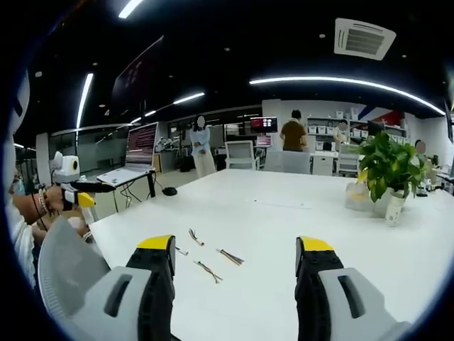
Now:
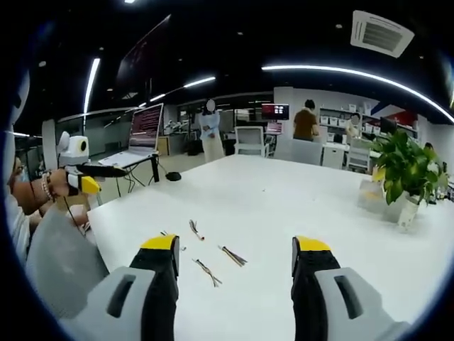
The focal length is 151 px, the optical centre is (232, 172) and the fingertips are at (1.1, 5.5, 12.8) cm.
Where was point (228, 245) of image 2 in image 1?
[225, 248]
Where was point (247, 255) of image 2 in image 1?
[244, 255]
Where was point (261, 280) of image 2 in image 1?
[258, 276]
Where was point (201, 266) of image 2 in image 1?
[203, 267]
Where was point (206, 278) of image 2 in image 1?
[207, 277]
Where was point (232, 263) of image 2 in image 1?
[230, 263]
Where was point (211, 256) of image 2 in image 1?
[211, 258]
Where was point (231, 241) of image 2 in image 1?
[228, 244]
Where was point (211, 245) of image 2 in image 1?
[210, 249]
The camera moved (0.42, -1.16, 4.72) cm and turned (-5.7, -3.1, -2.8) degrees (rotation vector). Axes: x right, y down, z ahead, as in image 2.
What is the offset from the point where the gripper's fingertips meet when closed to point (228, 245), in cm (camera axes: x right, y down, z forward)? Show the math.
In image 1: (225, 248)
Lens distortion: too large to triangulate
Depth ~ 32.6 cm
Right of the camera ~ -1.0 cm
Down from the camera ~ 17.1 cm
From the fingertips = (right, down, depth) - fingertips = (-1.0, 17.1, 32.6) - (1.1, 5.5, 12.8) = (-2.1, 11.6, 19.8) cm
Would the fingertips close on that exact spot? no
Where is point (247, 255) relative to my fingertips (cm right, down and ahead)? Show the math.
In image 1: (244, 255)
Lens distortion: too large to triangulate
Depth ~ 29.5 cm
Right of the camera ~ 3.4 cm
Down from the camera ~ 18.2 cm
From the fingertips = (right, down, depth) - fingertips = (3.4, 18.2, 29.5) - (1.1, 5.5, 12.8) = (2.3, 12.7, 16.7) cm
Would the fingertips close on that exact spot? no
